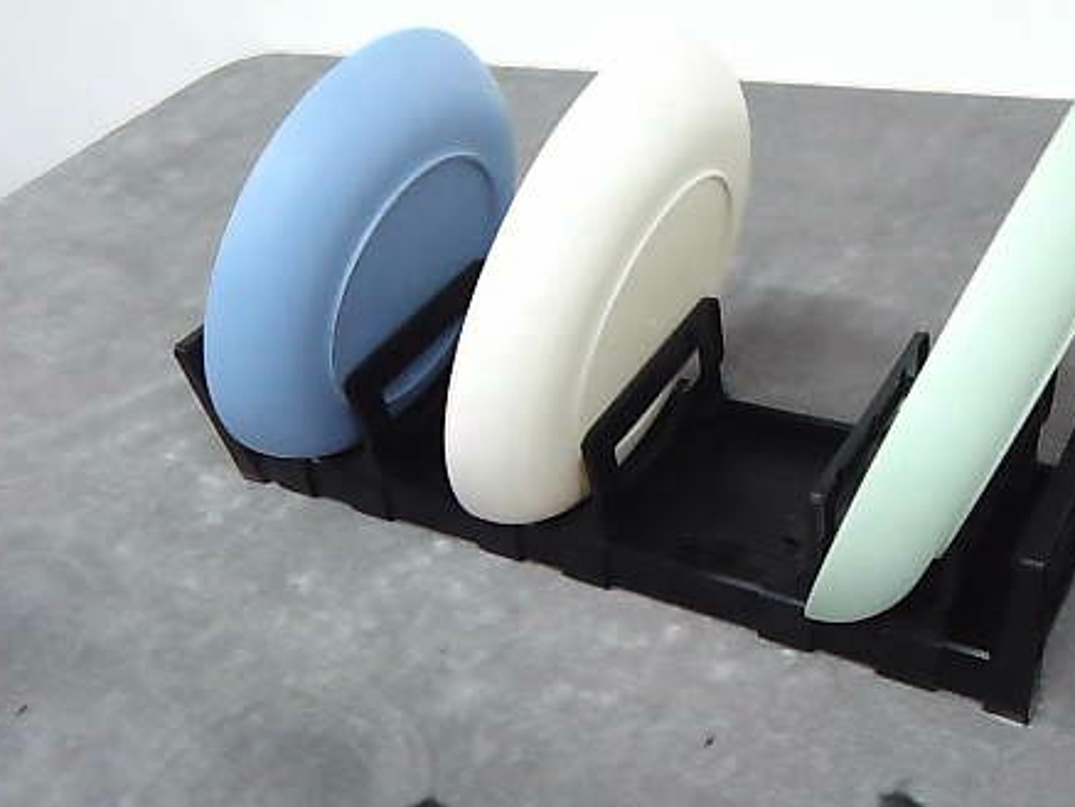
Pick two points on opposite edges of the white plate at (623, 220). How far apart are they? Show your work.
Actual span ~ 17.8 cm
Edge pixels: (479, 516), (712, 51)
Apparent span = sqrt((712 - 479)**2 + (516 - 51)**2) = 520 px
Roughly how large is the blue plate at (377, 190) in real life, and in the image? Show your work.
Actual span ~ 17.5 cm
Edge pixels: (224, 420), (474, 55)
Apparent span = sqrt((474 - 224)**2 + (420 - 55)**2) = 442 px
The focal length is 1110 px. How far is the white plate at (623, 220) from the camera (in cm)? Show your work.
Depth = focal length * actual span / apparent span = 1110 * 17.8 / 520 = 38.0 cm
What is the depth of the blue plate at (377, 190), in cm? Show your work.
Depth = focal length * actual span / apparent span = 1110 * 17.5 / 442 = 43.9 cm
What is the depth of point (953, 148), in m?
0.672
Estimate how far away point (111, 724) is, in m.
0.459
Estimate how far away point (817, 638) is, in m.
0.418
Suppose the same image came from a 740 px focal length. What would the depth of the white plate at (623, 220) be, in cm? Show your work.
Depth = focal length * actual span / apparent span = 740 * 17.8 / 520 = 25.3 cm
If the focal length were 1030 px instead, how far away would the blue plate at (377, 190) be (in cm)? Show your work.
Depth = focal length * actual span / apparent span = 1030 * 17.5 / 442 = 40.8 cm
